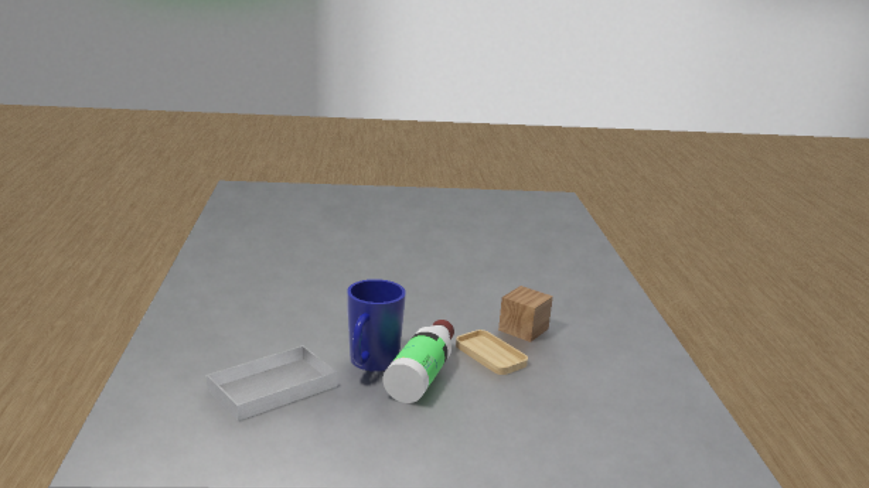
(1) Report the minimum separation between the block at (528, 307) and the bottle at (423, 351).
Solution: 8.7 centimeters
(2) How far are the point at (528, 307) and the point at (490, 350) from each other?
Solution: 7.6 centimeters
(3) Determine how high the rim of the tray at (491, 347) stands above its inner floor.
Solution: 0.8 centimeters
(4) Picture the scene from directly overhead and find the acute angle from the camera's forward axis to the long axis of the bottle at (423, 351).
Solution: 18°
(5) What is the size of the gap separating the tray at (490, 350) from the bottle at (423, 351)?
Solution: 1.1 centimeters
